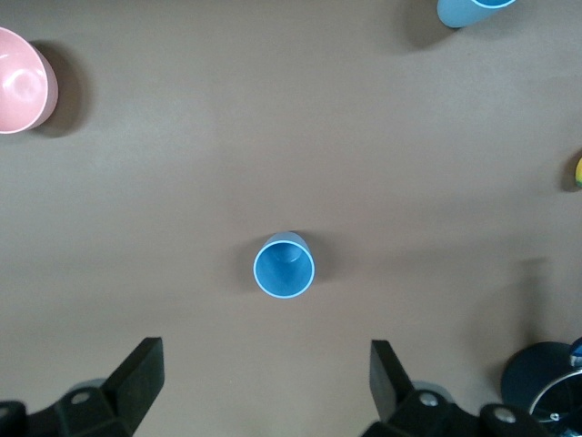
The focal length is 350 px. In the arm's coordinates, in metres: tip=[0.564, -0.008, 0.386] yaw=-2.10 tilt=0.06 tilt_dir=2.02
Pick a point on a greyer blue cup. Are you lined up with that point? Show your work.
Greyer blue cup: at (284, 268)
Spot straight below the gripper: (292, 217)
Gap right in the picture ~ -0.013 m
Gap up in the picture ~ -0.073 m
Picture right, in the arm's axes = (cos(yaw), sin(yaw)) = (cos(-2.10), sin(-2.10)) = (-0.505, -0.863)
Picture up, in the arm's axes = (-sin(yaw), cos(yaw)) = (0.863, -0.505)
Move = gap right * picture right + gap up * picture up = -0.013 * (-0.505, -0.863) + (-0.073) * (0.863, -0.505) = (-0.056, 0.048) m
New position = tip + move = (0.564, -0.008) + (-0.056, 0.048) = (0.508, 0.040) m
Length of the move = sqrt((-0.056)**2 + 0.048**2) = 0.074 m
Lined up (within 0.02 m)? 0.074 >= 0.02, so no
